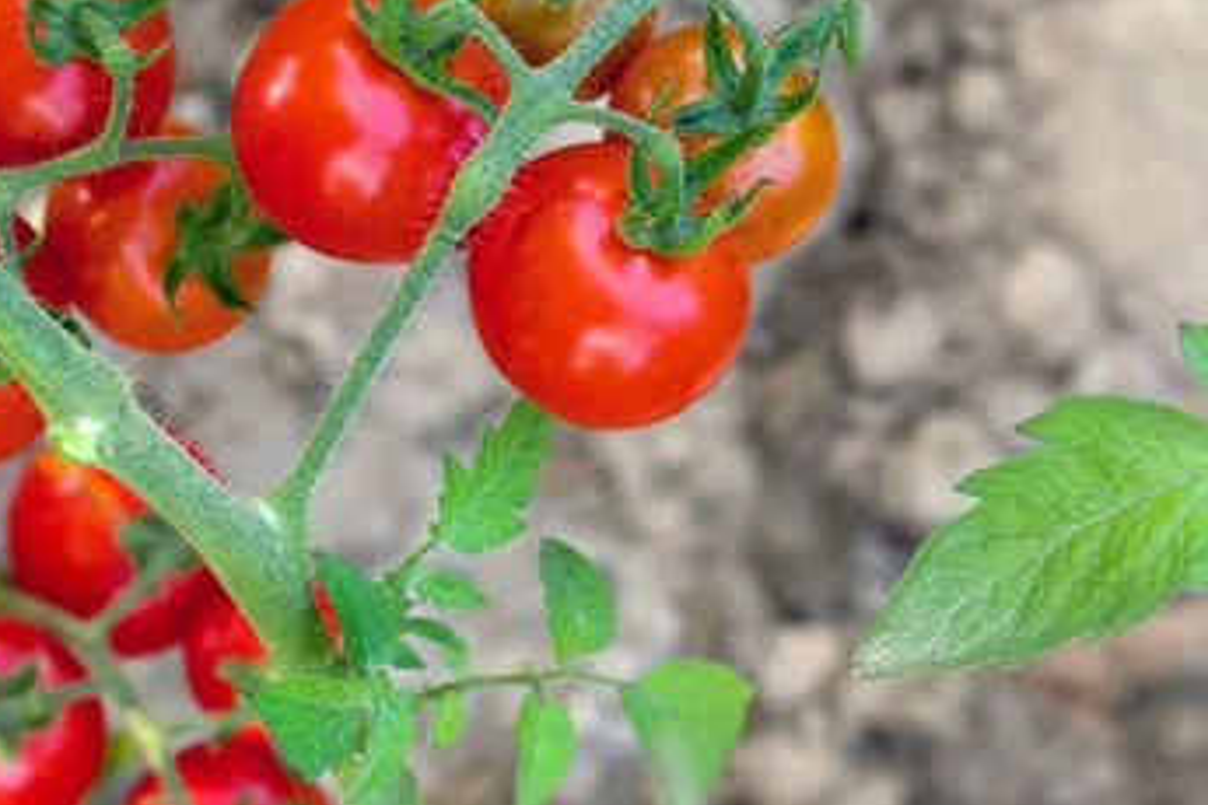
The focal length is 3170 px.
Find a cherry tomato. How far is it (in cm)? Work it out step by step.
Pixel: (600, 299)
Edge pixels: (502, 211), (702, 393)
Apparent size = sqrt((702 - 502)**2 + (393 - 211)**2) = 270 px
True size ~ 2.9 cm
Depth = focal length * true size / apparent size = 3170 * 2.9 / 270 = 34.0 cm
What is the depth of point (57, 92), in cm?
35.8
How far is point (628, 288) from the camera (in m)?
0.339
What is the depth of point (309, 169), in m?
0.349
